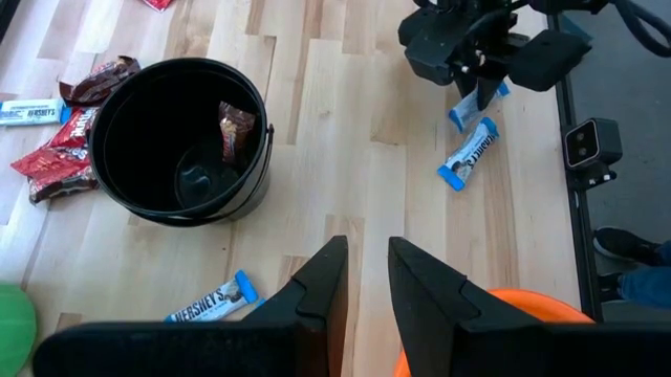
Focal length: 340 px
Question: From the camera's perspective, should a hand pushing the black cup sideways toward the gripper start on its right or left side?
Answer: Left.

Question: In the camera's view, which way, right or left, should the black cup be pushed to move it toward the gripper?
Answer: Right.

